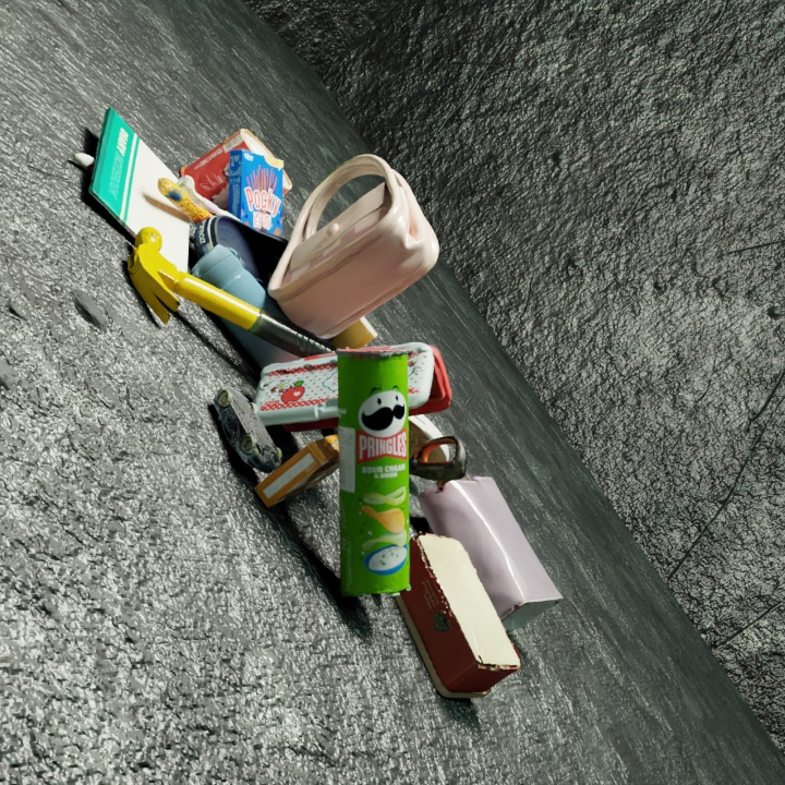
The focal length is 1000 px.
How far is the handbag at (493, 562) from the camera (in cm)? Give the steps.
Endpoints: (448, 481), (530, 621)
Actual size: about 20.9 cm
Size in the image = sqrt((530 - 448)^2 + (621 - 481)^2) = 162 px
Distance = focal length * actual size / size in the image = 1000 * 20.9 / 162 = 129.0 cm
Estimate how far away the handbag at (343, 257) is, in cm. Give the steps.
Endpoints: (271, 296), (415, 196)
Actual size: about 21.1 cm
Size in the image = sqrt((415 - 271)^2 + (296 - 196)^2) = 175 px
Distance = focal length * actual size / size in the image = 1000 * 21.1 / 175 = 120.6 cm
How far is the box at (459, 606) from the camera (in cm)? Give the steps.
Endpoints: (411, 539), (489, 692)
Actual size: about 18.4 cm
Size in the image = sqrt((489 - 411)^2 + (692 - 539)^2) = 172 px
Distance = focal length * actual size / size in the image = 1000 * 18.4 / 172 = 107.0 cm
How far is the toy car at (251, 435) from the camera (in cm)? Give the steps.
Endpoints: (219, 390), (270, 471)
Actual size: about 9.5 cm
Size in the image = sqrt((270 - 219)^2 + (471 - 390)^2) = 96 px
Distance = focal length * actual size / size in the image = 1000 * 9.5 / 96 = 99.0 cm
